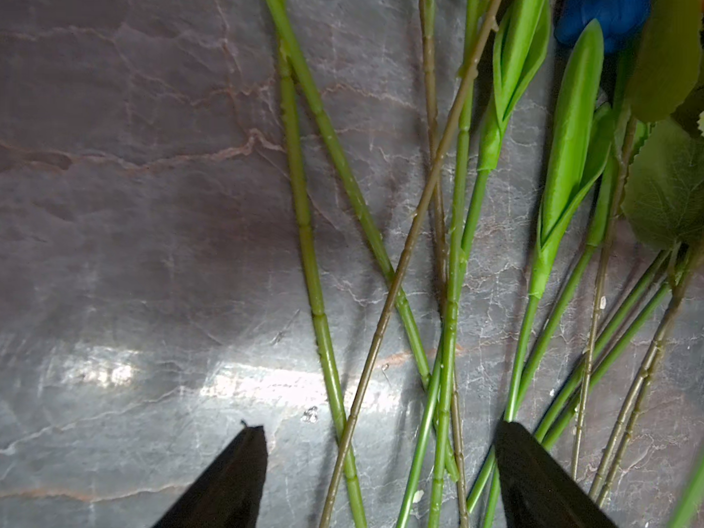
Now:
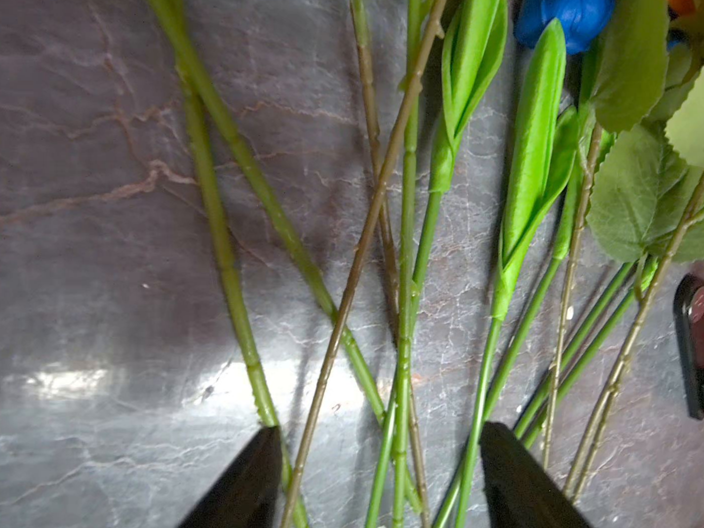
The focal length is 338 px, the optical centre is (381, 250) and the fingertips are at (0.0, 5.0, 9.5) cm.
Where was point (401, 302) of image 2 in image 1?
[450, 268]
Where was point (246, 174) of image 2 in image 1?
[326, 143]
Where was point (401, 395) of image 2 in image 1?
[447, 358]
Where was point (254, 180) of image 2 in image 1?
[333, 148]
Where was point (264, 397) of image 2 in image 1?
[327, 346]
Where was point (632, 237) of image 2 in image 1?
[665, 226]
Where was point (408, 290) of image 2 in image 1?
[457, 257]
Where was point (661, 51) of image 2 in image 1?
[695, 49]
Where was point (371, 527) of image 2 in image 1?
[411, 490]
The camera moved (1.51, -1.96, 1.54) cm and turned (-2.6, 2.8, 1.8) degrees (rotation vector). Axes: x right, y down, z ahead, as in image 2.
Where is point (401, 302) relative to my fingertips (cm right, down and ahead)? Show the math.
Same point in image 1: (450, 268)
Lens distortion: small
Without the rotation = (450, 268) rotated by (2.6, -2.8, -1.8) degrees = (433, 251)
Shift in y = 251 - 302 = -51 px
Pixels from centre = 251 - 250 = 1 px
Depth = (focal length · move down - pixels from centre · move ahead) / shift = (338 · (-1.96) - 1 · 1.54) / (-51) = (-662.48 - 1.54) / (-51) = -664.02 / (-51) = 13.0 cm
Right of the camera = (x - centre x) · depth / focal length = (401 - 381) · 13.0 / 338 = 0.8 cm
Down from the camera = (y - centre y) · depth / focal length = (302 - 250) · 13.0 / 338 = 2.0 cm
From the fingertips = (right, down, depth) - fingertips = (0.8, 2.0, 13.0) - (0.0, 5.0, 9.5) = (0.8, -3.0, 3.5) cm
Between the fingers? no
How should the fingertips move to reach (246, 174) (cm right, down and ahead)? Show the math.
Same point in image 1: (326, 143)
Lens distortion: small
Without the rotation = (326, 143) rotated by (2.6, -2.8, -1.8) degrees = (304, 127)
Shift in x = 304 - 246 = 58 px
Pixels from centre = 304 - 381 = -77 px
Depth = (focal length · move right - pixels from centre · move ahead) / shift = (338 · 1.51 - (-77) · 1.54) / 58 = (510.38 - (-118.58)) / 58 = 628.96 / 58 = 10.8 cm
Right of the camera = (x - centre x) · depth / focal length = (246 - 381) · 10.8 / 338 = -4.3 cm
Down from the camera = (y - centre y) · depth / focal length = (174 - 250) · 10.8 / 338 = -2.4 cm
From the fingertips = (right, down, depth) - fingertips = (-4.3, -2.4, 10.8) - (0.0, 5.0, 9.5) = (-4.3, -7.4, 1.3) cm
Between the fingers? no
